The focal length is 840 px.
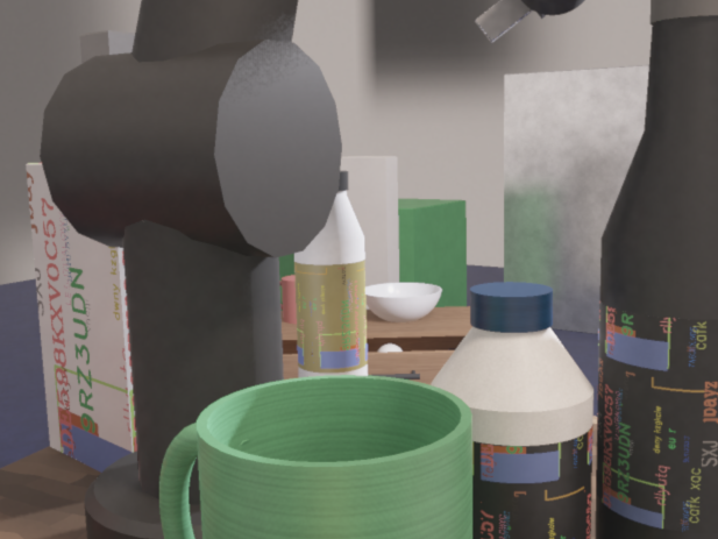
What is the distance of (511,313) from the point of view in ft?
0.968

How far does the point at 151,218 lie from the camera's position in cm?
31.6

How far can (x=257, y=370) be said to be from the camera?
1.100 feet

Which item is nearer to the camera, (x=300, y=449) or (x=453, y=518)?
(x=453, y=518)

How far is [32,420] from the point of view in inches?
102.14

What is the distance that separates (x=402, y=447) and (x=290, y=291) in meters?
1.510

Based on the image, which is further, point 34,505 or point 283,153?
point 34,505

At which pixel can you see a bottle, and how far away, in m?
(524,422), 0.286 m

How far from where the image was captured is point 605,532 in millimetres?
314

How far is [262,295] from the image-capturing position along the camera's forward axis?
0.335 metres

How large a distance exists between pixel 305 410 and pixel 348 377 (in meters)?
0.018

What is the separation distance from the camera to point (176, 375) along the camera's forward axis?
1.069 ft

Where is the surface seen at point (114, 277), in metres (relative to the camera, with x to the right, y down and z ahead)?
(-0.122, 0.004, 0.419)

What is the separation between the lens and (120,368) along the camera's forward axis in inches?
16.79

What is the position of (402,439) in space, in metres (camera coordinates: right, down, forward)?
(0.014, 0.055, 0.273)

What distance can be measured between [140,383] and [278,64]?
0.137 m

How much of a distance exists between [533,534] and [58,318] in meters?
0.294

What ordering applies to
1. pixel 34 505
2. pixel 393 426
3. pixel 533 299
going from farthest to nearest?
pixel 34 505 → pixel 533 299 → pixel 393 426
